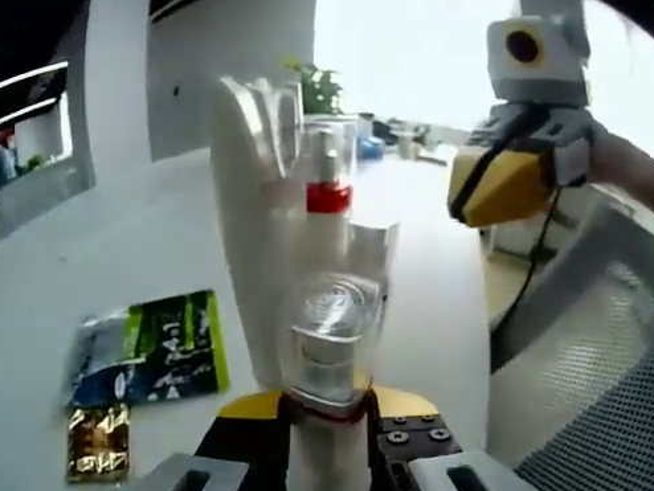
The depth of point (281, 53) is 204.2 centimeters.
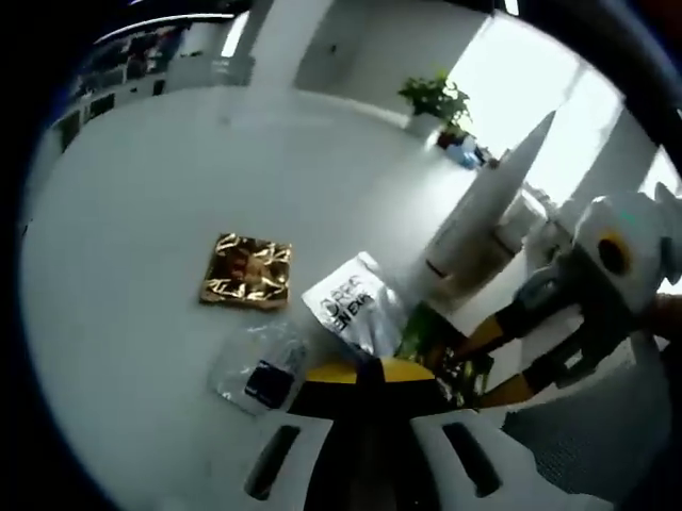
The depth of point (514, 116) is 143.3 centimeters.
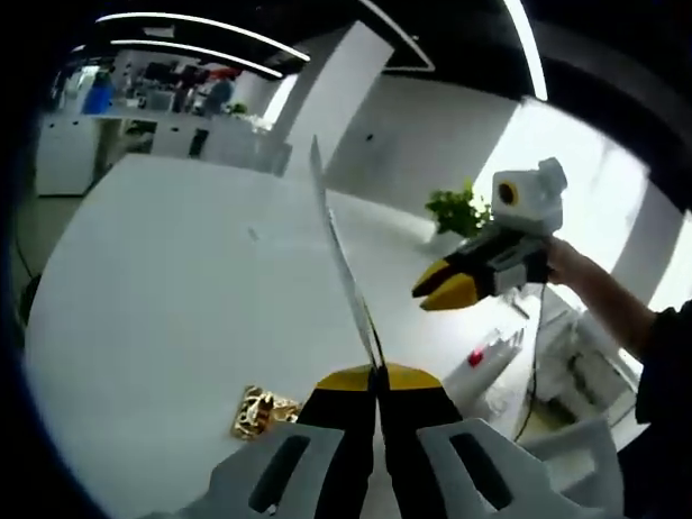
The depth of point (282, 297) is 35.9 centimeters.
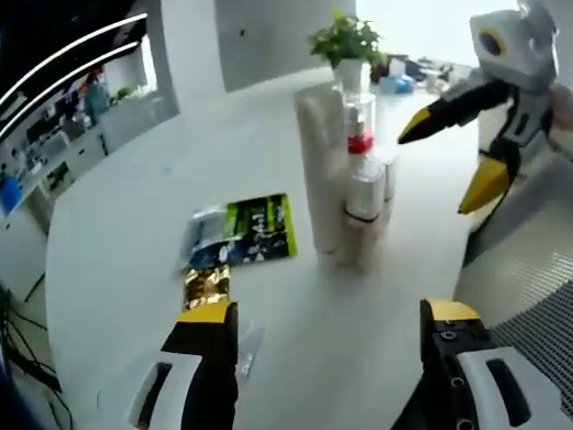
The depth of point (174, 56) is 187.3 centimeters.
